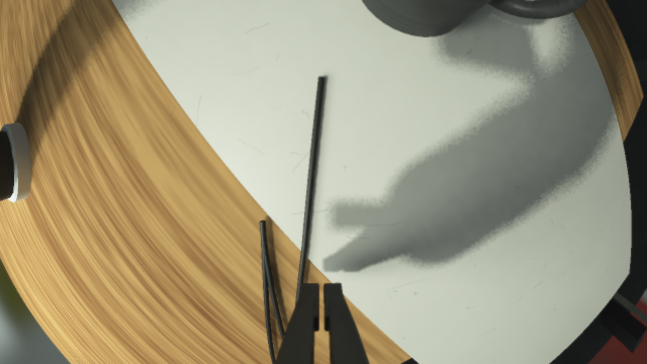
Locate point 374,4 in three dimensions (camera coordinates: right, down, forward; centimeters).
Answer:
(2.5, -8.6, 10.1)

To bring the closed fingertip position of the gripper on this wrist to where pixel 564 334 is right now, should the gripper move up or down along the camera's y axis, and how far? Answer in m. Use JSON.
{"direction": "down", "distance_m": 0.115}

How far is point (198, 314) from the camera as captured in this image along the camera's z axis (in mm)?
156

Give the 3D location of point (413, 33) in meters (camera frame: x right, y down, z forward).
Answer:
(0.047, -0.076, 0.110)

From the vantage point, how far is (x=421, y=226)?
5.26 inches

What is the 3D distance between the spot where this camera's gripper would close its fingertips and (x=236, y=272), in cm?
5.8

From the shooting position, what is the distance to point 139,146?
132 millimetres

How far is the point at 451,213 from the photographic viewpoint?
0.432 ft

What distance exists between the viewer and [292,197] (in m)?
0.133

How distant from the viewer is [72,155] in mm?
136

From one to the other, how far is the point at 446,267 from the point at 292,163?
0.364 feet

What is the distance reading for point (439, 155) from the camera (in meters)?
0.125

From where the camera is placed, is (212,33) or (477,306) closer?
(212,33)

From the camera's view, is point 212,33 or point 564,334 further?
point 564,334

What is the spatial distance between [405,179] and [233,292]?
5.06 inches

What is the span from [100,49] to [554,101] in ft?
1.057

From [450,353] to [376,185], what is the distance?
0.516 ft

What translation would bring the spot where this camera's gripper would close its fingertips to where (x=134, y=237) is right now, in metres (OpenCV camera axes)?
(-0.135, -0.017, 0.021)

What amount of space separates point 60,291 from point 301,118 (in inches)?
14.26

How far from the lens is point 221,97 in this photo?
123mm

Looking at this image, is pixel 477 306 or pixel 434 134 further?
pixel 477 306

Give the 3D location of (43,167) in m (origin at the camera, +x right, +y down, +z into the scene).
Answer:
(-0.273, -0.014, 0.140)

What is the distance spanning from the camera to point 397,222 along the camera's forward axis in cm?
13.4

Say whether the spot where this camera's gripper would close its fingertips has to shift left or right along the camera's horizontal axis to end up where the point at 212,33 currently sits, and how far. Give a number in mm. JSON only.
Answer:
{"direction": "left", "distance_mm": 60}

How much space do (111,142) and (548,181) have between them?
0.985 ft
